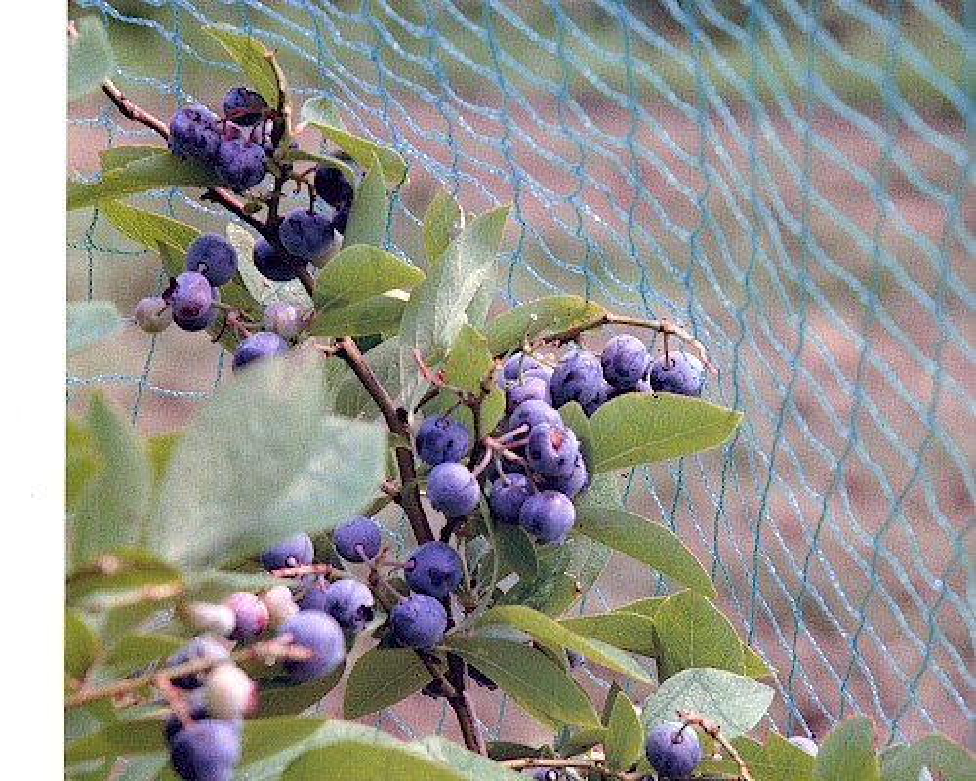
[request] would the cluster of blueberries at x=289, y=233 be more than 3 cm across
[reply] yes
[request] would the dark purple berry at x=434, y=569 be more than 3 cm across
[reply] no
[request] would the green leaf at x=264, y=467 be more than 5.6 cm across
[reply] no
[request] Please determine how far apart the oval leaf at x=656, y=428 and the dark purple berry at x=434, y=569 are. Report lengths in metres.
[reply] roughly 0.070 m
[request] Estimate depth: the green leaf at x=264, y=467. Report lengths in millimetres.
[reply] roughly 401 mm
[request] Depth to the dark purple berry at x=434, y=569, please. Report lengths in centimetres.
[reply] roughly 58.1 cm
